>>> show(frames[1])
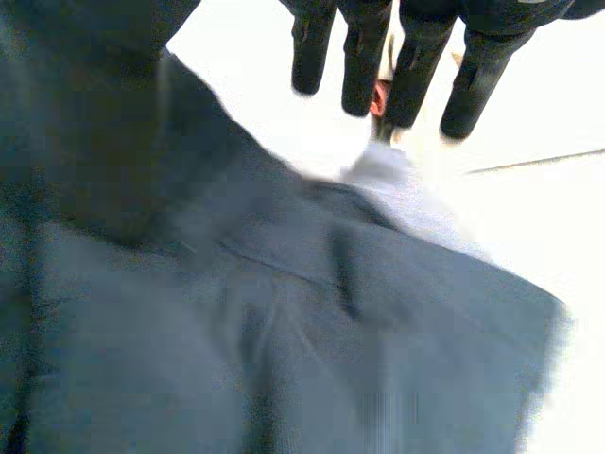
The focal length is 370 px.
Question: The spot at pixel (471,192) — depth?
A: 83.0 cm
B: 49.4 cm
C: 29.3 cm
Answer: A

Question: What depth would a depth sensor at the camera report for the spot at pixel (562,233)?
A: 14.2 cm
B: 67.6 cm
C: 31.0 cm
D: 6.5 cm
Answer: B

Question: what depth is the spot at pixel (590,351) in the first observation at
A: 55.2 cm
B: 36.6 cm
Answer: A

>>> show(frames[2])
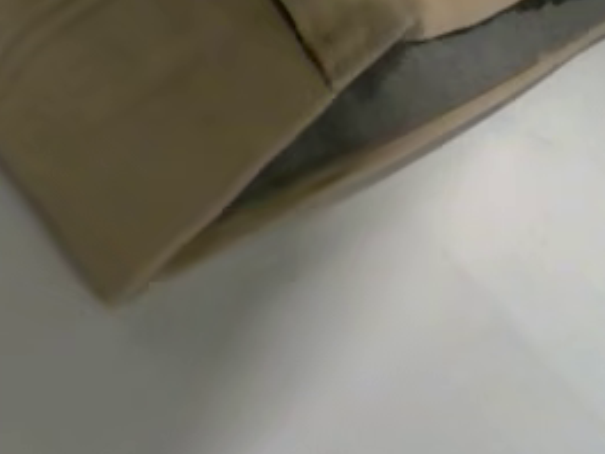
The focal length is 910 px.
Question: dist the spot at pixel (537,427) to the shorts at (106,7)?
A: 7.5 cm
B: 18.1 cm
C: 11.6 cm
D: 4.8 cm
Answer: C

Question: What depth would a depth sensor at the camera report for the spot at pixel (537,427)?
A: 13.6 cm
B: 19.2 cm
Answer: B

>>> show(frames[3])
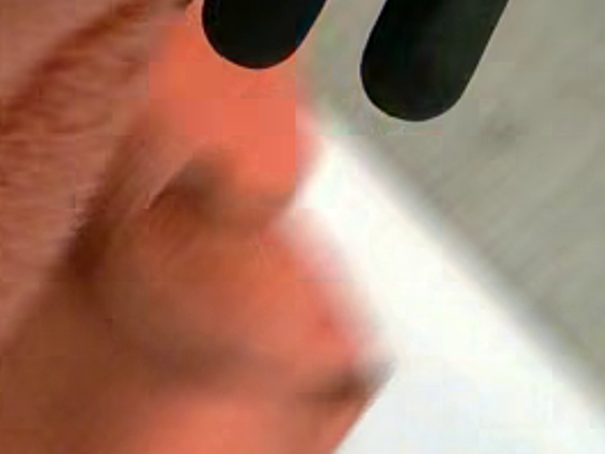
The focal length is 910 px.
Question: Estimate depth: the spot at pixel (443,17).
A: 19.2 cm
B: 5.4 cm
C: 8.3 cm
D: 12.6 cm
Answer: D

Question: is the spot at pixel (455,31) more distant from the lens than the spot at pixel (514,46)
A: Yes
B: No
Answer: B

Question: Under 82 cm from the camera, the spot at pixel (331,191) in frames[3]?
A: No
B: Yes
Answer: B

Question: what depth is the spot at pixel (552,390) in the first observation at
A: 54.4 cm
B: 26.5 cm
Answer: A

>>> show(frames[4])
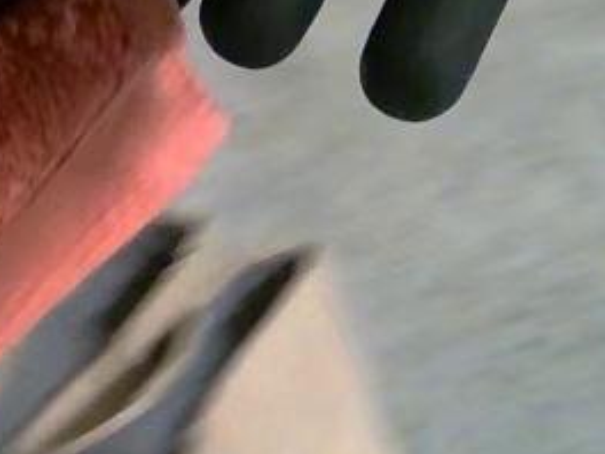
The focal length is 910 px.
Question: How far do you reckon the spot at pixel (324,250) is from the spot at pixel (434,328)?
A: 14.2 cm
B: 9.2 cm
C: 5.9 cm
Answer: B

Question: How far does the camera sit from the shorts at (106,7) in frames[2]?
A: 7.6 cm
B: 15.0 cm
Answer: B

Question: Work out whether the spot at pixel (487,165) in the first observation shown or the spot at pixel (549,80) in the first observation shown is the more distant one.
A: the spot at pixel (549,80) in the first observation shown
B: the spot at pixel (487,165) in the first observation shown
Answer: B

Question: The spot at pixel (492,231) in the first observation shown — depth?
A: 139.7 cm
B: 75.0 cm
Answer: B

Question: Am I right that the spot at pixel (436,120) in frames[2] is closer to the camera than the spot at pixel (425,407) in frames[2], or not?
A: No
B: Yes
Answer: A

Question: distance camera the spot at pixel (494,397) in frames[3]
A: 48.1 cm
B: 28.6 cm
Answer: A

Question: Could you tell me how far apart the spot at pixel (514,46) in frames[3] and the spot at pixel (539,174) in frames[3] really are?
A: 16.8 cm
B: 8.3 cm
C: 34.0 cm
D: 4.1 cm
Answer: B

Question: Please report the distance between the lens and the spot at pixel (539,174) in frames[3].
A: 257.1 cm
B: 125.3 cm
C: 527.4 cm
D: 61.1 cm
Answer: D

